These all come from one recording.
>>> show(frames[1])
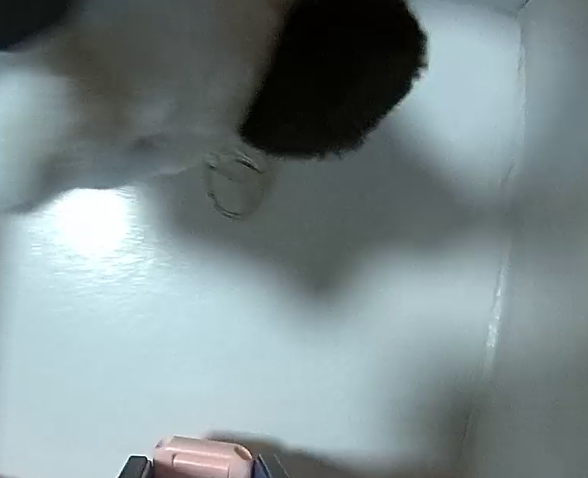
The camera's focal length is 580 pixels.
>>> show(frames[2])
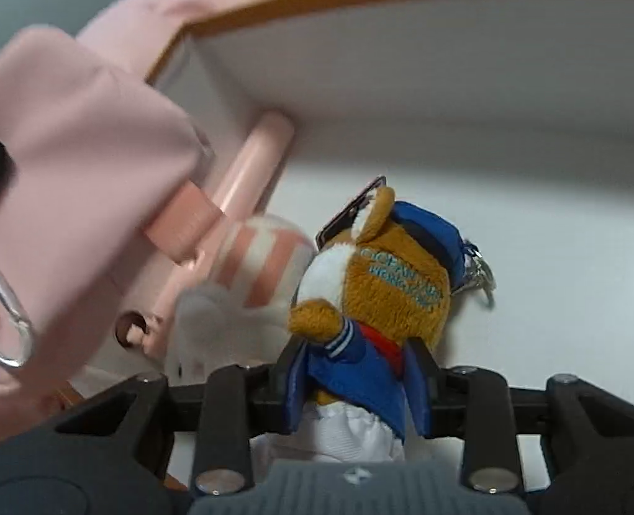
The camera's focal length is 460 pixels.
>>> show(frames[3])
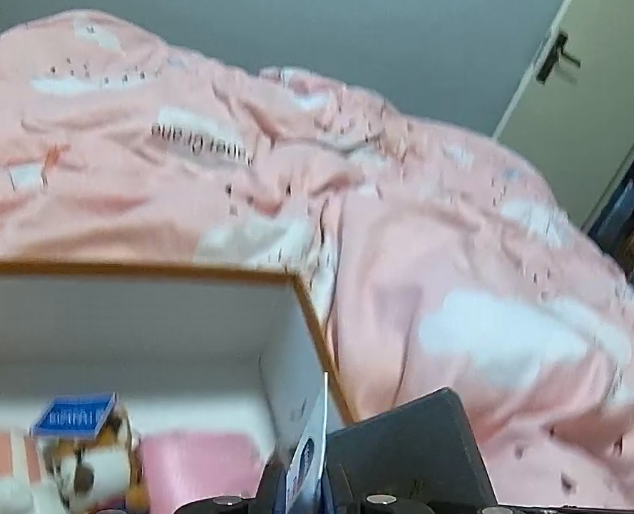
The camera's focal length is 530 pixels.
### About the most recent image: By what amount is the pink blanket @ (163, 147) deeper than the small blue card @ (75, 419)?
approximately 17.4 inches

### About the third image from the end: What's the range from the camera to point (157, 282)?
approximately 6.5 inches

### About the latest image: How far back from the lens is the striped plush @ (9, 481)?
approximately 9.7 inches

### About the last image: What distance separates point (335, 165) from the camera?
approximately 33.7 inches

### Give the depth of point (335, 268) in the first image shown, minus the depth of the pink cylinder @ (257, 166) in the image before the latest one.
-5.9 inches

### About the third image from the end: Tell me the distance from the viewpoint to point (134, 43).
approximately 2.5 inches

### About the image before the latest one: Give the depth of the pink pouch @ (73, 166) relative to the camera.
approximately 5.3 inches

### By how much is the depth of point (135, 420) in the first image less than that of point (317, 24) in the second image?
2.4 inches

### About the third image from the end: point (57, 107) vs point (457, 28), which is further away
point (457, 28)

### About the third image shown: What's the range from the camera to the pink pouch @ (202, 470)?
approximately 12.4 inches

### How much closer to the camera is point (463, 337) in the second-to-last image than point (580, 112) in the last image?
79.6 inches

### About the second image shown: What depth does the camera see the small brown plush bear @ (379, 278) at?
approximately 5.5 inches

